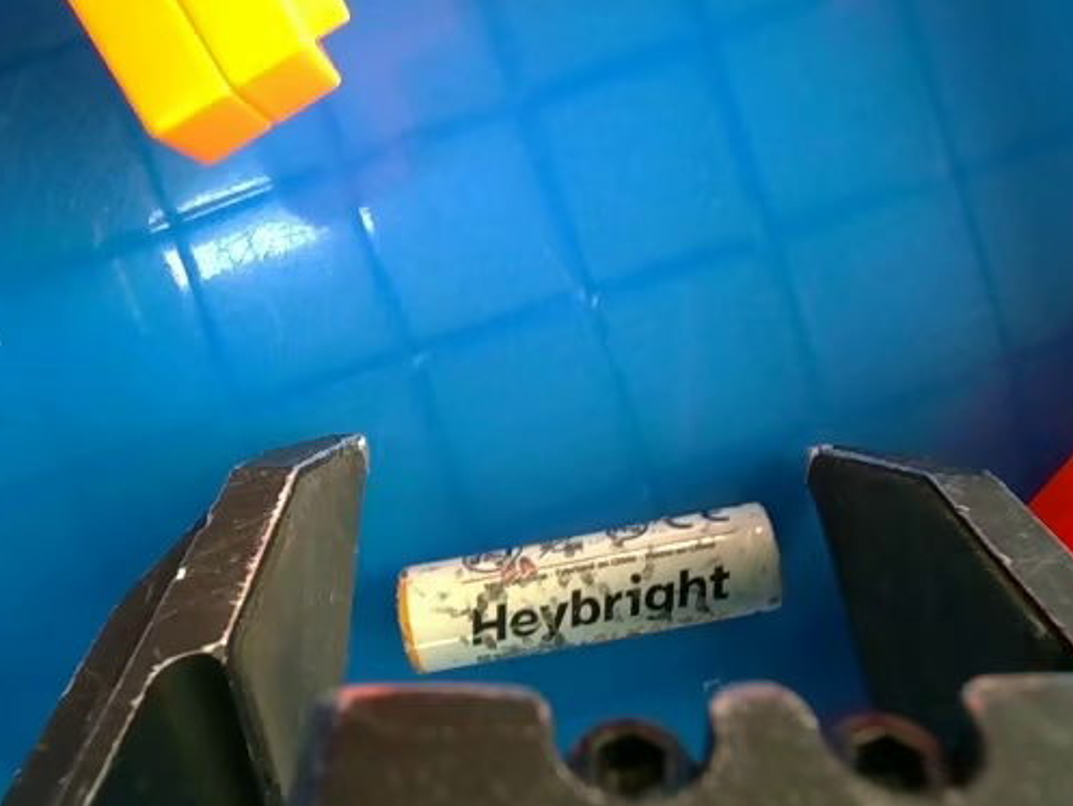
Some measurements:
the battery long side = 5 cm
